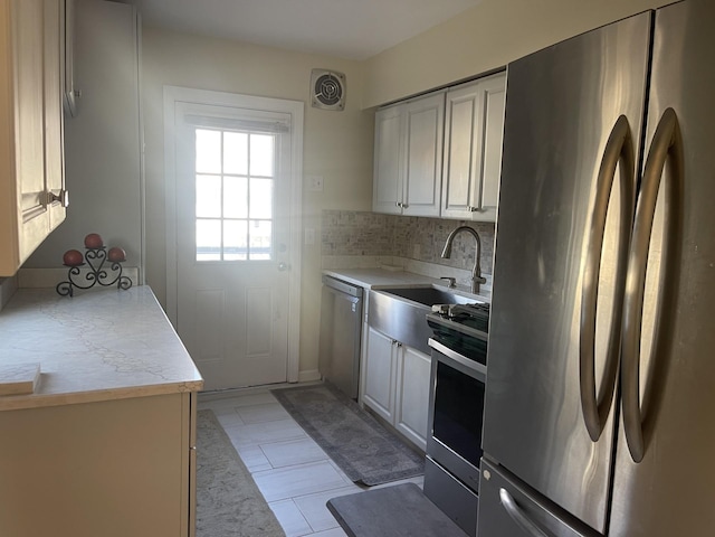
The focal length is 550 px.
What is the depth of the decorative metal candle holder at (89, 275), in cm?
284.2
